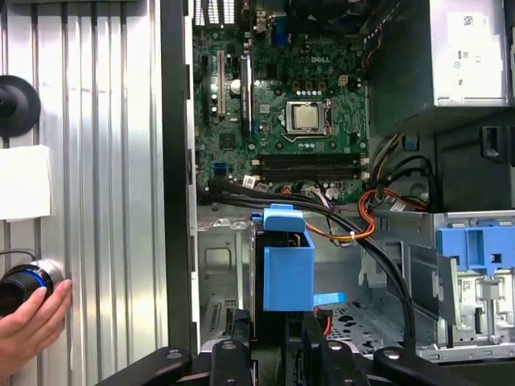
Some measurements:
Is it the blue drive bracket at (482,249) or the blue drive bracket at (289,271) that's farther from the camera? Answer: the blue drive bracket at (482,249)
